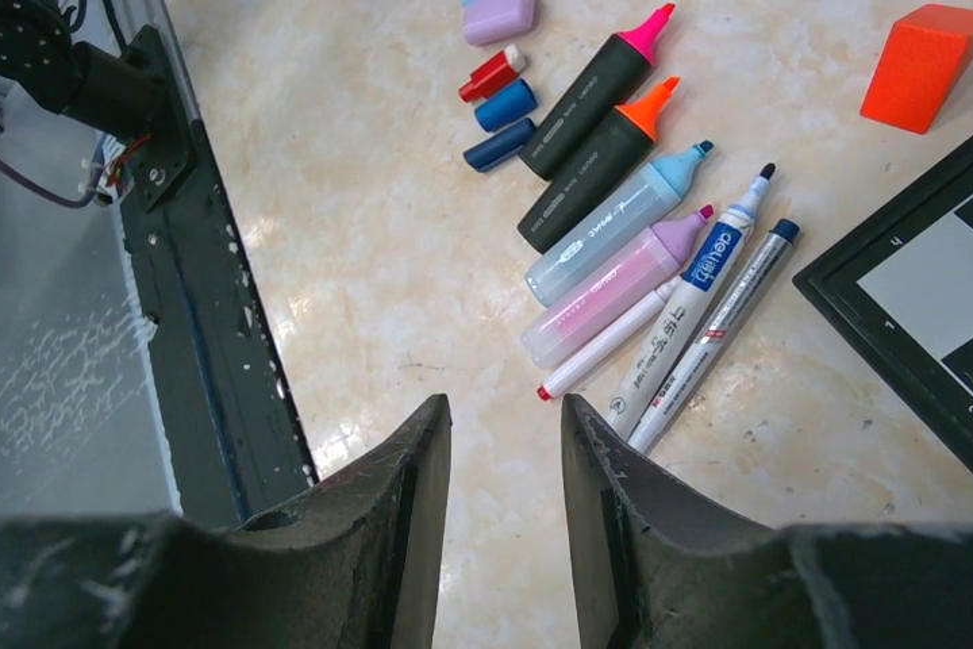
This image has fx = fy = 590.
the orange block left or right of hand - right
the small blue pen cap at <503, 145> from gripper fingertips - 19.8 cm
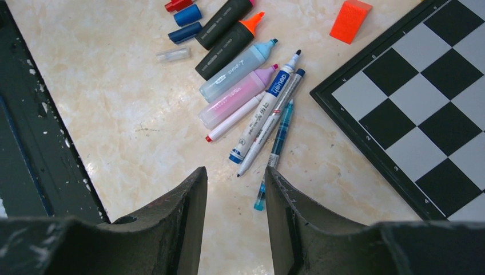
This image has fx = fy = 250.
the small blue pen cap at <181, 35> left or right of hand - left
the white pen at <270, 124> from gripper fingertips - 12.0 cm
